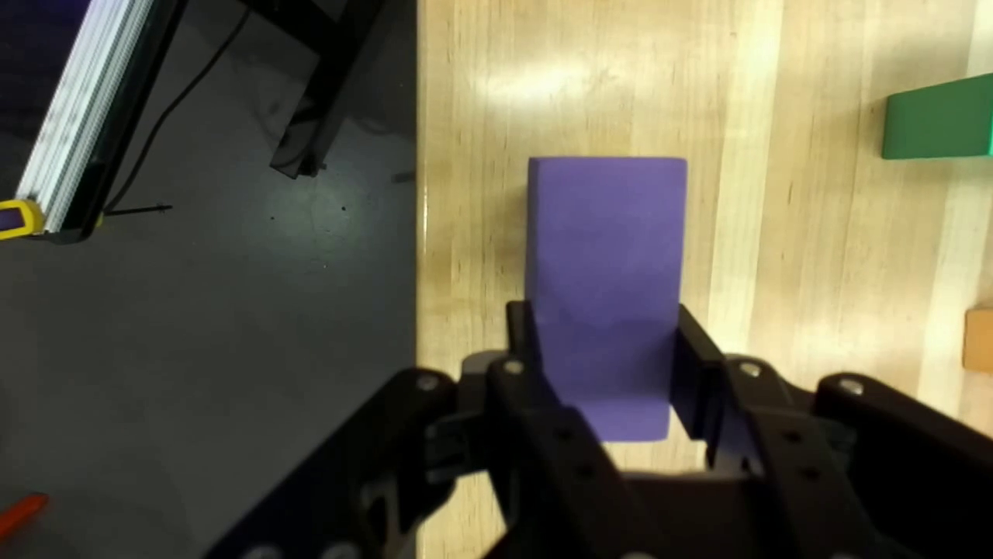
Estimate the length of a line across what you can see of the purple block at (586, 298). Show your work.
Real size ≈ 4.0 cm
Edges: (525, 296), (678, 302)
Size in the image = sqrt((678 - 525)^2 + (302 - 296)^2) = 153 px
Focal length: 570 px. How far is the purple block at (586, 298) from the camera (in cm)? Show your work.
Distance = focal length * real size / size in the image = 570 * 4.0 / 153 = 14.9 cm
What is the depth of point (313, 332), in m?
1.38
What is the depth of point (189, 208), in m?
1.33
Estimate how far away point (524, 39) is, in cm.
32.6
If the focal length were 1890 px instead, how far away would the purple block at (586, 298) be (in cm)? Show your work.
Distance = focal length * real size / size in the image = 1890 * 4.0 / 153 = 49.4 cm
